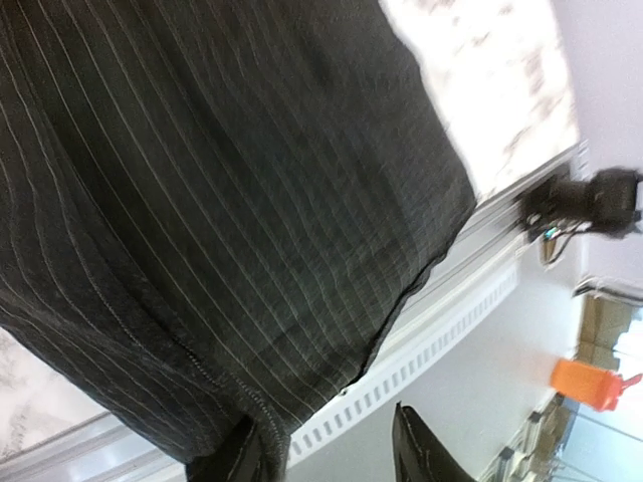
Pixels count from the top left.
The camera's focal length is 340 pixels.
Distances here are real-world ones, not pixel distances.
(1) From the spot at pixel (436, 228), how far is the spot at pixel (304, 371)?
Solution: About 150 mm, straight-line.
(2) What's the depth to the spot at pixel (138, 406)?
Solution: The spot at pixel (138, 406) sits about 152 mm away.
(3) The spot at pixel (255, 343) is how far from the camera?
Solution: I'd estimate 197 mm.
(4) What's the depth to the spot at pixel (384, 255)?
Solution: 240 mm, roughly.
